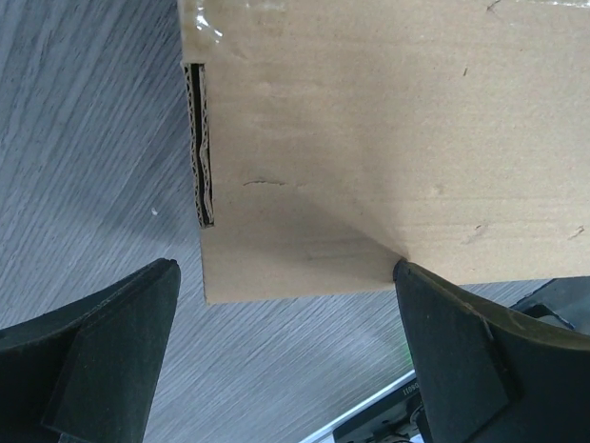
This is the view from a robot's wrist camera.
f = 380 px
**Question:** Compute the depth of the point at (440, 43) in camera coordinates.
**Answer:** 9.4 cm

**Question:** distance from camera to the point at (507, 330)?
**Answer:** 7.7 cm

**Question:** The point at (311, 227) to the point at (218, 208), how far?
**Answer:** 3.2 cm

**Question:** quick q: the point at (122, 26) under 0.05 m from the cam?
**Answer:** no

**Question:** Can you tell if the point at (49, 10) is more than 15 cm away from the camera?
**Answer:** no

